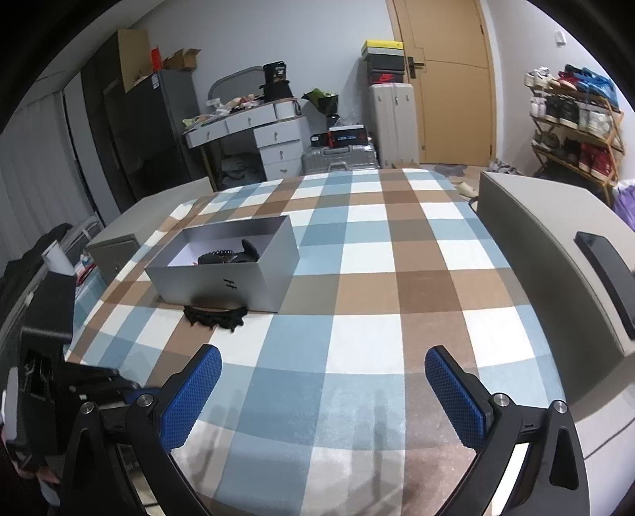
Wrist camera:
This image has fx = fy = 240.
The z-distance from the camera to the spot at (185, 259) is 13.1 in.
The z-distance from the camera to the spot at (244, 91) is 63.1 in.
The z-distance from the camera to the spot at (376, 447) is 5.3 in.
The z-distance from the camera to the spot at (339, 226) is 14.6 in.
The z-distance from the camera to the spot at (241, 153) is 76.8 in.
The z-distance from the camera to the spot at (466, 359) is 6.8 in.
